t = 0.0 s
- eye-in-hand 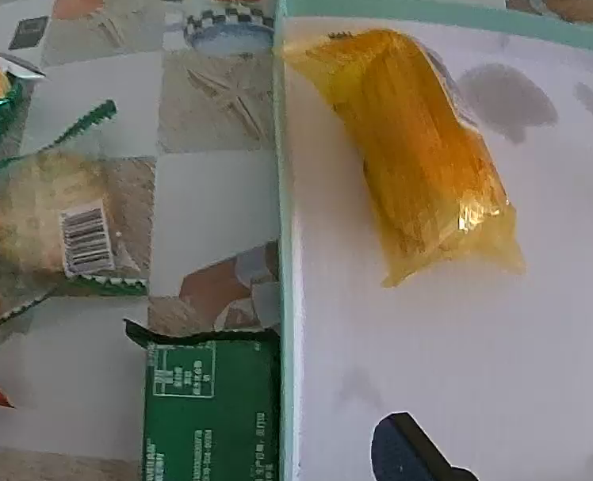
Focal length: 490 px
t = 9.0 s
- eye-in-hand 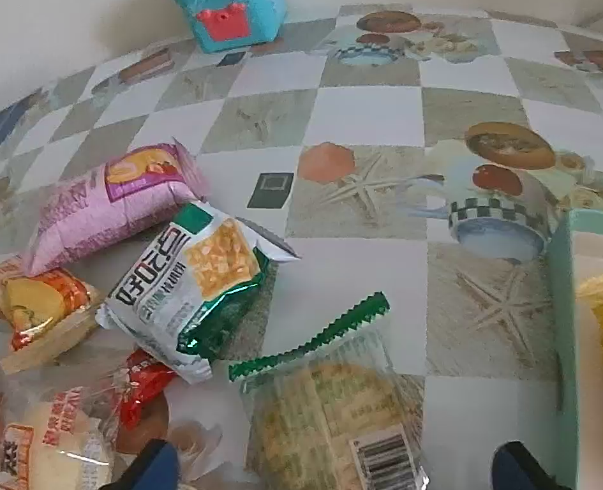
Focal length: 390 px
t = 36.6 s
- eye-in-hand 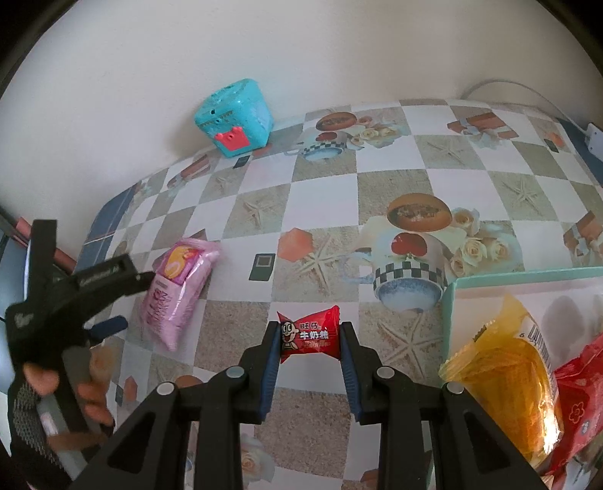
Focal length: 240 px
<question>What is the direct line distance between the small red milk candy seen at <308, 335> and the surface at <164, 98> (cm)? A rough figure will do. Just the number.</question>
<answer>42</answer>
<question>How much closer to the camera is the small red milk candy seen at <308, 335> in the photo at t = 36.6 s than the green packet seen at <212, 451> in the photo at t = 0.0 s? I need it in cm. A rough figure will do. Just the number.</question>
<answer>3</answer>
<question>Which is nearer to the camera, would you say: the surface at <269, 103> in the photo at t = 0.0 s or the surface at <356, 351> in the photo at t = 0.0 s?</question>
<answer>surface at <356, 351> in the photo at t = 0.0 s</answer>
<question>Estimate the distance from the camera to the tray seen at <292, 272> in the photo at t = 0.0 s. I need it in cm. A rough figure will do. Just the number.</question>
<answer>15</answer>
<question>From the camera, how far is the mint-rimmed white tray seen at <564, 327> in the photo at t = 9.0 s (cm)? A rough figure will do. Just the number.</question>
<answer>12</answer>
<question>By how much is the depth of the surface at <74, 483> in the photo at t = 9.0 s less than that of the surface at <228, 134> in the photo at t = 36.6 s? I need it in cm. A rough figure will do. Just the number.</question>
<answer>16</answer>
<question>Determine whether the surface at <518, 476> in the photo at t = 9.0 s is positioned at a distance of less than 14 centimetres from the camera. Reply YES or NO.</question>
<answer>YES</answer>
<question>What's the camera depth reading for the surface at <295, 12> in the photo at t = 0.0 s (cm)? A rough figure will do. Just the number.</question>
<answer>20</answer>
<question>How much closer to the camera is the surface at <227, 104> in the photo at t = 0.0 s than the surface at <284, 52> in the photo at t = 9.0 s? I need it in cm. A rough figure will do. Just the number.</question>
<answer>8</answer>
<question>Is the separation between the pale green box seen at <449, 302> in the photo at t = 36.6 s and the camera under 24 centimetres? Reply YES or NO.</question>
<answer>YES</answer>
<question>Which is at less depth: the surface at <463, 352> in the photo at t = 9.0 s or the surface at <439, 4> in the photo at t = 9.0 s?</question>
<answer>surface at <463, 352> in the photo at t = 9.0 s</answer>
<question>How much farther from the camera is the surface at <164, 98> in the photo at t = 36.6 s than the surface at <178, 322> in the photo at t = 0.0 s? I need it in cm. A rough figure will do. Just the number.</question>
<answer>12</answer>
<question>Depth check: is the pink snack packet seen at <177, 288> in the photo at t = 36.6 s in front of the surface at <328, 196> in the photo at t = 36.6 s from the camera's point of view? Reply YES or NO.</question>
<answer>YES</answer>
